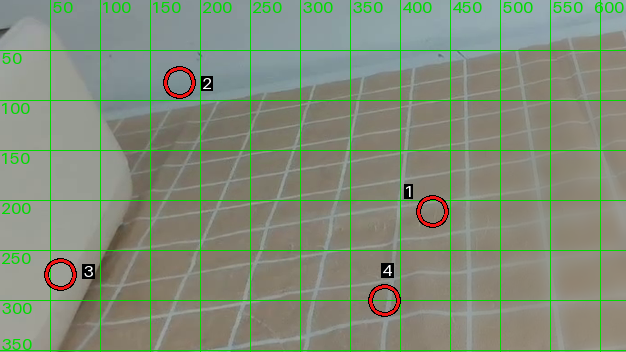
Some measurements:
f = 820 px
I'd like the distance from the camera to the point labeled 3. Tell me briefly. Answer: 53.2 cm, roughly.
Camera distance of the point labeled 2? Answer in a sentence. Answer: I'd estimate 84.2 cm.
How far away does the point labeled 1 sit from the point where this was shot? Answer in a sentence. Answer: The point labeled 1 sits about 55.5 cm away.
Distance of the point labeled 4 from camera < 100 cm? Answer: yes
